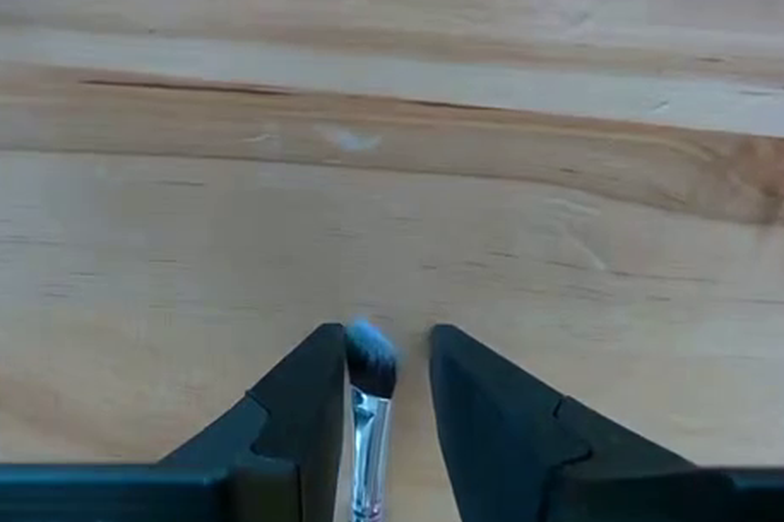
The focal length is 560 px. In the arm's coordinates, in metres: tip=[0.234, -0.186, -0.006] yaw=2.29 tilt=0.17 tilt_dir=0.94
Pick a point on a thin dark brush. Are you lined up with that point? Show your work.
Thin dark brush: at (368, 348)
Going straight down, the gripper lands at: (396, 354)
Error right in the picture ≈ -0.005 m
Error up in the picture ≈ 0.003 m
Picture right, in the arm's axes = (cos(yaw), sin(yaw)) = (cos(2.29), sin(2.29)) = (-0.659, 0.752)
Picture up, in the arm's axes = (-sin(yaw), cos(yaw)) = (-0.752, -0.659)
Move = error right × picture right + error up × picture up = -0.005 × (-0.659, 0.752) + 0.003 × (-0.752, -0.659) = (0.001, -0.006) m
Target = tip + move = (0.234, -0.186) + (0.001, -0.006) = (0.235, -0.192) m
Distance to move = √(0.001² + (-0.006)²) = 0.006 m
Lined up (within 0.02 m)? 0.006 < 0.02, so yes
